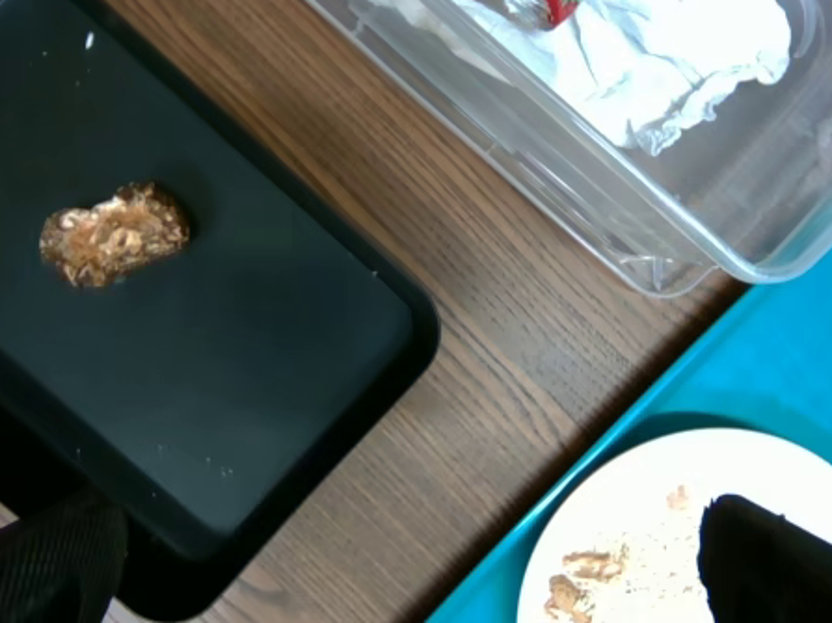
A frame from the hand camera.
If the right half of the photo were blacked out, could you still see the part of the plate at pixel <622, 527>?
No

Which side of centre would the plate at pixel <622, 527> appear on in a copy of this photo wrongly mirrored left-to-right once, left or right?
Left

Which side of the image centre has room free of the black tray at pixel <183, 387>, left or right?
Right

